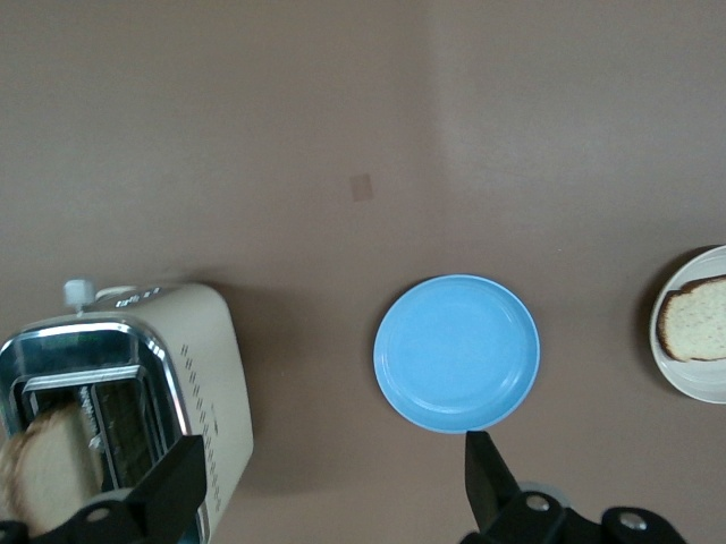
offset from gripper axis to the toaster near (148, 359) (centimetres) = left by 17.0 / down by 2.3
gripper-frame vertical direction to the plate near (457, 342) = down
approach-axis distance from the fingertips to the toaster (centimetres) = 19.4
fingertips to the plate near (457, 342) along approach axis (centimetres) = 37.1
